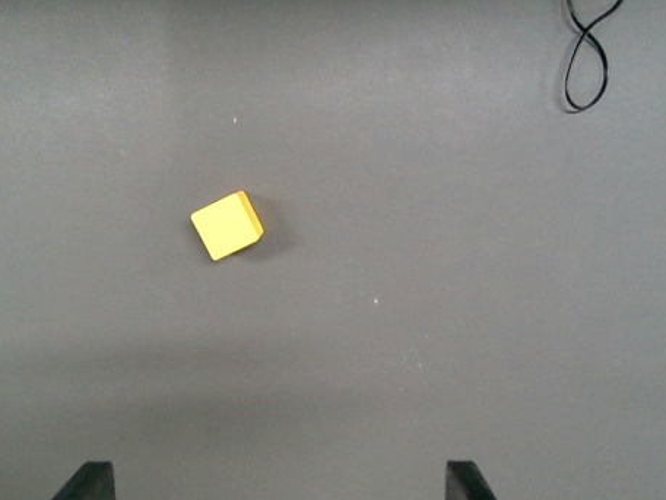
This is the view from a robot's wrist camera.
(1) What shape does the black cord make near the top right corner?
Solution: It makes a narrow loop that crosses over itself.
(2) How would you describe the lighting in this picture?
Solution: Dim and uneven, with soft shadows
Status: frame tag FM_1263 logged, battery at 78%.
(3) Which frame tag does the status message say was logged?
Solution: The frame tag logged was FM_1263.
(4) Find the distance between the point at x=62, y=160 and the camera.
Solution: It's 22.6 inches away.
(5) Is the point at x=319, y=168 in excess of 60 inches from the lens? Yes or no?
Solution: no
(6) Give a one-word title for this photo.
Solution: Workspace
